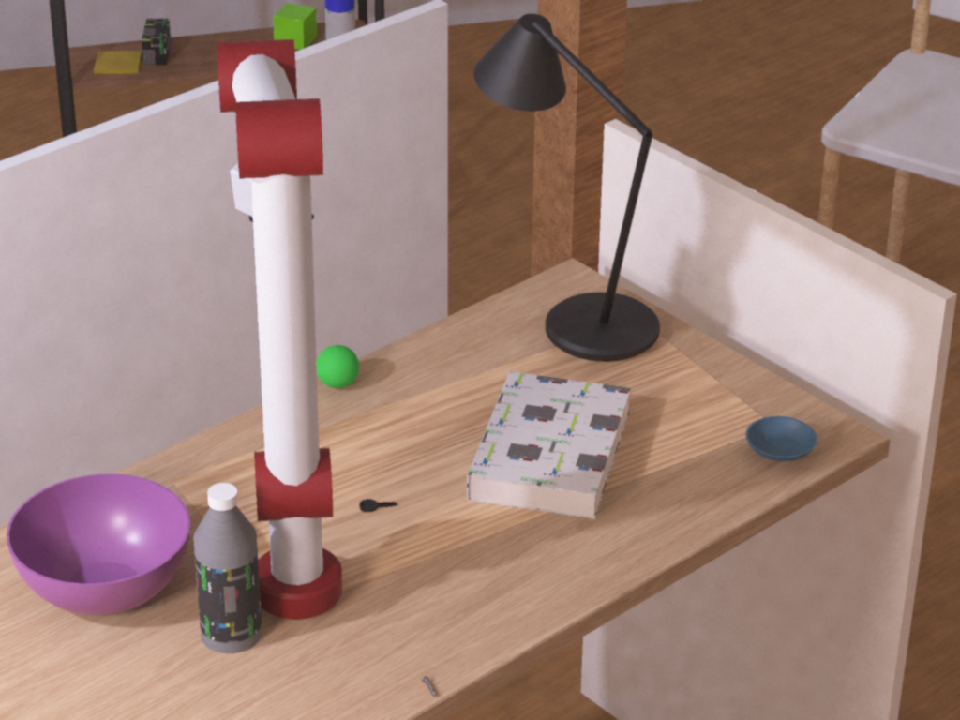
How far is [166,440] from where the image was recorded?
10.690 feet

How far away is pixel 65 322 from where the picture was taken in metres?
3.046

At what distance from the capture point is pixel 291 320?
2.398 meters

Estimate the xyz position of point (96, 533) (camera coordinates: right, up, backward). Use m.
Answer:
(-0.429, -0.194, -2.699)

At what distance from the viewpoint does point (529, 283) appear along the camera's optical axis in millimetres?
3189

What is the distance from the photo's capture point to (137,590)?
100.51 inches

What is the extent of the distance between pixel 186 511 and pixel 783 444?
72.9 cm

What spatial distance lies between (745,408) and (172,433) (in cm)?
80.3

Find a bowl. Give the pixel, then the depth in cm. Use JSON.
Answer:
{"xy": [781, 438], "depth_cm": 289.4}

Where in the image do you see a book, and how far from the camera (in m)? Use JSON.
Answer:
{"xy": [549, 444], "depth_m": 2.824}

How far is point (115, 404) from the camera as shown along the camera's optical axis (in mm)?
3166

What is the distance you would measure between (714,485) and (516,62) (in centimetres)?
57.6

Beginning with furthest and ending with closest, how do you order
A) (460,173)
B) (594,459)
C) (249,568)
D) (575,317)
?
(460,173) > (575,317) > (594,459) > (249,568)

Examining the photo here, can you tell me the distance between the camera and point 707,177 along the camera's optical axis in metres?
3.072

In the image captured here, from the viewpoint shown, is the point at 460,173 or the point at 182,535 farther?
the point at 460,173

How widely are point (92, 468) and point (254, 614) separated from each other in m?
0.700

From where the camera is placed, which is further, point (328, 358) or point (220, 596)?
point (328, 358)

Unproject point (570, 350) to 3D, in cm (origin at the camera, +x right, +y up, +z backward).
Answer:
(11.4, 1.2, -303.5)

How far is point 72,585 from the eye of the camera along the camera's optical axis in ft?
8.297
